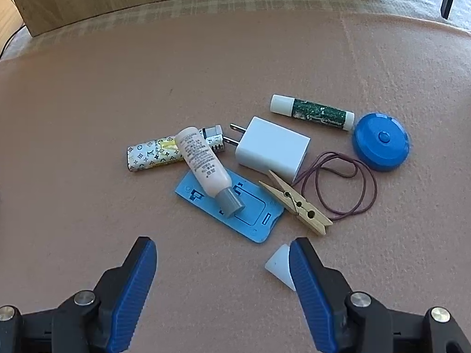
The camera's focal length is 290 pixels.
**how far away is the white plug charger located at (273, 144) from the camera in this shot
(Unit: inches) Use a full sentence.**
The distance from the camera to the white plug charger located at (273, 144) is 8.0 in.

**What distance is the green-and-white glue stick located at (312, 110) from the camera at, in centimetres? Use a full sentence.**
The green-and-white glue stick located at (312, 110) appears at a camera distance of 22.1 cm.

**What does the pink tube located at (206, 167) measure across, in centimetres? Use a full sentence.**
The pink tube located at (206, 167) measures 2.0 cm across.

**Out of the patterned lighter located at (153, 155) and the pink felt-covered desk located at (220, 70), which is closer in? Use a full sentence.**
Weighing the patterned lighter located at (153, 155) against the pink felt-covered desk located at (220, 70) for camera distance, the nearer is the patterned lighter.

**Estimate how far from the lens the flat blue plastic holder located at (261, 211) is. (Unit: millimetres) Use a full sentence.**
Relative to the camera, the flat blue plastic holder located at (261, 211) sits at a depth of 203 mm.

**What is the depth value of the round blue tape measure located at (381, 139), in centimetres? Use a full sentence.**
From the viewpoint of this photo, the round blue tape measure located at (381, 139) is 20.2 cm away.

